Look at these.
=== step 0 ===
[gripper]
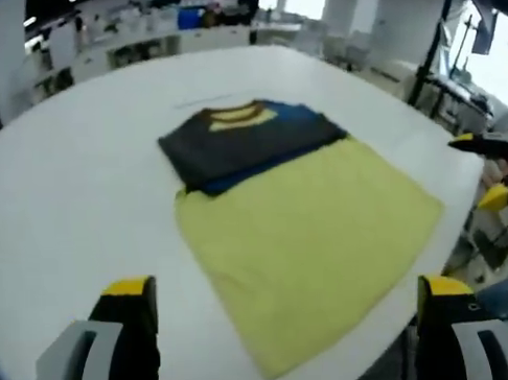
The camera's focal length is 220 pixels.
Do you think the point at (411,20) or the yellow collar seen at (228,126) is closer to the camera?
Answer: yellow collar seen at (228,126)
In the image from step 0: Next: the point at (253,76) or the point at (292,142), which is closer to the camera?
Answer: point at (292,142)
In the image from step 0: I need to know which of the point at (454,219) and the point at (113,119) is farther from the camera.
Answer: point at (113,119)
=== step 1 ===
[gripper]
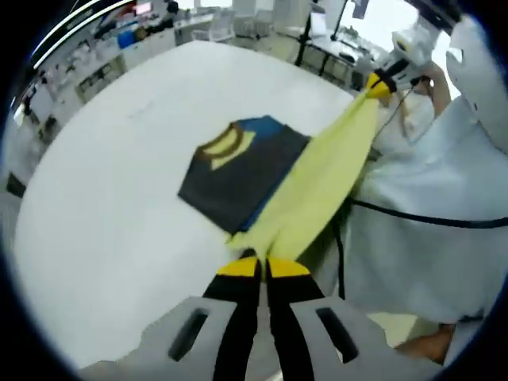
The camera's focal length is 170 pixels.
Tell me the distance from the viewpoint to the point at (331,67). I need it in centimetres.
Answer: 232.1
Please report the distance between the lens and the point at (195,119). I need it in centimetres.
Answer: 44.5
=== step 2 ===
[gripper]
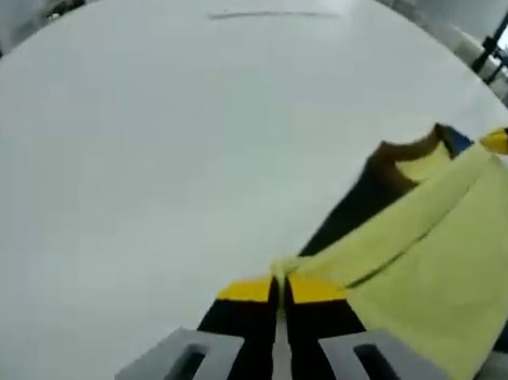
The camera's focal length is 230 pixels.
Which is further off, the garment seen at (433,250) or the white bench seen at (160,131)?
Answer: white bench
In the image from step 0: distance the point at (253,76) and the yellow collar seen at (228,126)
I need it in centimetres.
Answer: 33.8
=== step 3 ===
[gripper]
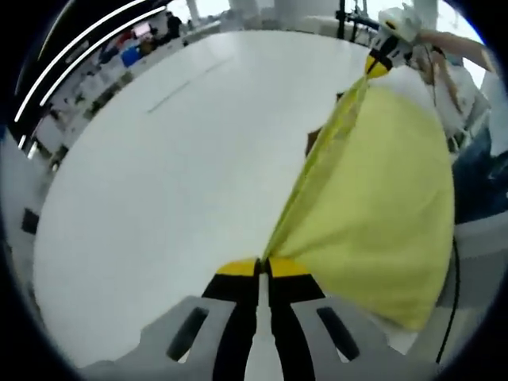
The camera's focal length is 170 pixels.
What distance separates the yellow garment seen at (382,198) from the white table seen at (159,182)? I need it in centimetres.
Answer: 25.2
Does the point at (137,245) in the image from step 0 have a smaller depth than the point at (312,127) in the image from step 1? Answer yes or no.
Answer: yes
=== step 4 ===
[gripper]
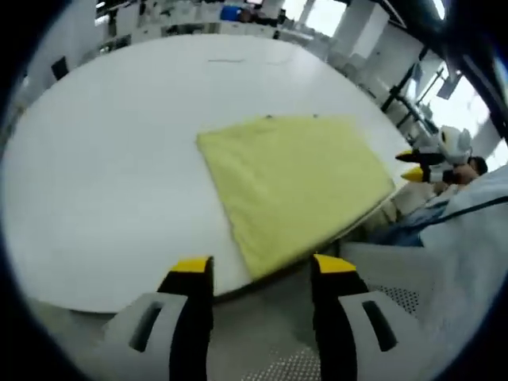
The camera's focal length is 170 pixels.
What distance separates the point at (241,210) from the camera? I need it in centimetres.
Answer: 19.6
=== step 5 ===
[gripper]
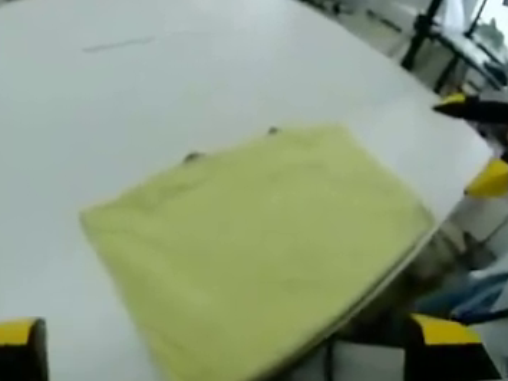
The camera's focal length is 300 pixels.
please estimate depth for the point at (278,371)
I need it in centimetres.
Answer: 21.8
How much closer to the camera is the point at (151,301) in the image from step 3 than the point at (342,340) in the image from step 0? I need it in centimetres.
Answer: 5.0
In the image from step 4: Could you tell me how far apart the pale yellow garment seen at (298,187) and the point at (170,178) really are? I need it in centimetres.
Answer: 17.5
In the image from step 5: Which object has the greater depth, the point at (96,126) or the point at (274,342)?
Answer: point at (96,126)
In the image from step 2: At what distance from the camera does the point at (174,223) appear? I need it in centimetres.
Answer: 13.9
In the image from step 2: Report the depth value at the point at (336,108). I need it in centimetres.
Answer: 20.1
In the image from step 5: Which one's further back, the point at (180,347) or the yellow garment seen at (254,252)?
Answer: yellow garment seen at (254,252)
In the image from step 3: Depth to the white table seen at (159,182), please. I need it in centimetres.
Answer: 18.6
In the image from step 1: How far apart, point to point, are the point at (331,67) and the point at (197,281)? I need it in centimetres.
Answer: 344.4
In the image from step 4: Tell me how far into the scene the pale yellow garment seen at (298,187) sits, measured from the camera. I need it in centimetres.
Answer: 23.4
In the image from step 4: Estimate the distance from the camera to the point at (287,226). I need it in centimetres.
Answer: 19.8
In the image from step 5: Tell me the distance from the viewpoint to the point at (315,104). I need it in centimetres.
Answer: 47.6
